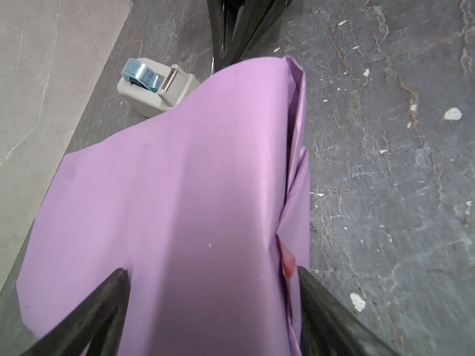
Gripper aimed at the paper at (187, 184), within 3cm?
No.
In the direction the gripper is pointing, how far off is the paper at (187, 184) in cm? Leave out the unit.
1.8
